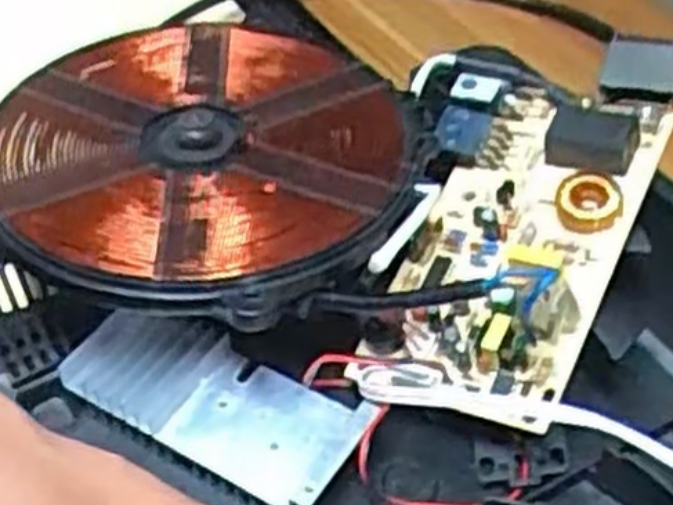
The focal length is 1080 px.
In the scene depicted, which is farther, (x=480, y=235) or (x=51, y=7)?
(x=51, y=7)

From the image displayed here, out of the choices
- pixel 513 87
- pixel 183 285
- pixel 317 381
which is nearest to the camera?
pixel 183 285

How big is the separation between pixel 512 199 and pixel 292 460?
12.4cm

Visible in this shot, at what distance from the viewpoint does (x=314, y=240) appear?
0.34 m

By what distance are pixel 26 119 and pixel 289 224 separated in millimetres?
123

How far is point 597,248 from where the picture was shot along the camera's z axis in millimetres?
372

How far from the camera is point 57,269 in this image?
34.2cm

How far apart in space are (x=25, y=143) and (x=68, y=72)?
4.5 centimetres

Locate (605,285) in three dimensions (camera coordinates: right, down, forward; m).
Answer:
(0.090, 0.011, 0.370)

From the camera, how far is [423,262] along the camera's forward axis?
386 millimetres

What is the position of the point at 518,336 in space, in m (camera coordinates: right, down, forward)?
(0.057, 0.027, 0.343)

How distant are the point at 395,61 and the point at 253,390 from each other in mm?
267

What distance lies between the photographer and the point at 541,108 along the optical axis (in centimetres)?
41.8

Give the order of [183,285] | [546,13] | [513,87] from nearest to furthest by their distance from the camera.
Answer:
1. [183,285]
2. [513,87]
3. [546,13]

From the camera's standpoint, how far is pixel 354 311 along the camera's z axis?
0.35m

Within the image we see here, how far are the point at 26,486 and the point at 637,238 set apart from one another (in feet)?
0.81

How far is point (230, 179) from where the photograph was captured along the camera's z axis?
372 millimetres

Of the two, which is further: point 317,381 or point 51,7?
point 51,7

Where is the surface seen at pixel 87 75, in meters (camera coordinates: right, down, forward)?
(-0.099, -0.071, 0.427)

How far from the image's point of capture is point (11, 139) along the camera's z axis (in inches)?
15.72

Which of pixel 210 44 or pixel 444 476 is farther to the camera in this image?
pixel 210 44

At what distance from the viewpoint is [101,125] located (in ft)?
1.30

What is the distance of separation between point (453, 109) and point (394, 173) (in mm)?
56
